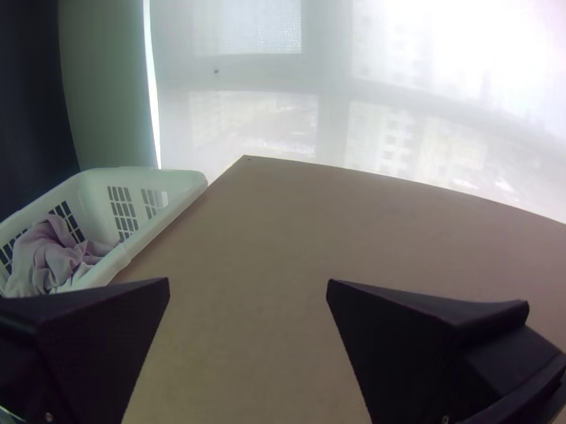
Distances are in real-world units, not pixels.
The distance of the spot at [215, 114] from the spot at [154, 224] is about 0.507 m.
Depth comparison of the spot at [377, 213] and the spot at [215, 114]: the farther is the spot at [215, 114].
The spot at [254, 51] is farther from the camera than the spot at [450, 204] by 0.162 m.
The distance between the camera and the spot at [154, 224] comes out to 0.319 m.
